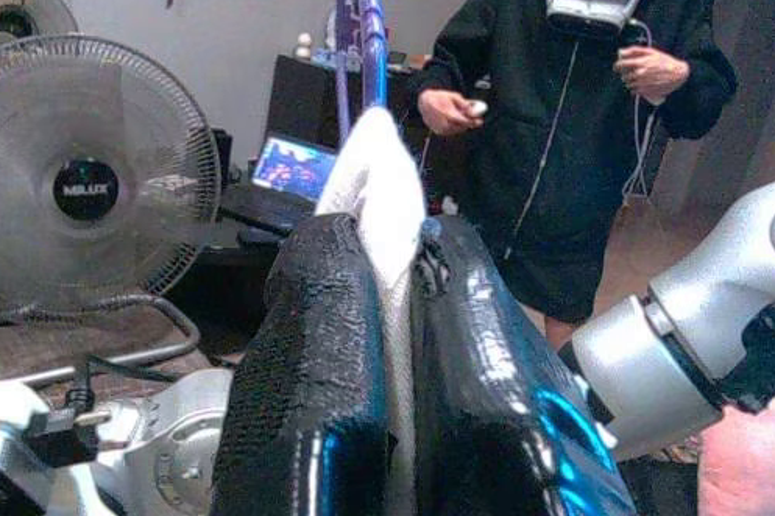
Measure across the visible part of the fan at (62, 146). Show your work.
Actual size ≈ 44.0 cm
Edge pixels: (62, 36), (62, 307)
Size in pixels = 307 - 36 = 271 px
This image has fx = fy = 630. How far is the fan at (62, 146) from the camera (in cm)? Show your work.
Distance from the camera = focal length × actual size / size in pixels = 630 × 44.0 / 271 = 102.3 cm
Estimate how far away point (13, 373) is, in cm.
99.9
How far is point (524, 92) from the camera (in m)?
1.241
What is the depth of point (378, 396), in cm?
6.0
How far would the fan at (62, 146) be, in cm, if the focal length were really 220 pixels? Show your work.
Distance from the camera = focal length × actual size / size in pixels = 220 × 44.0 / 271 = 35.7 cm
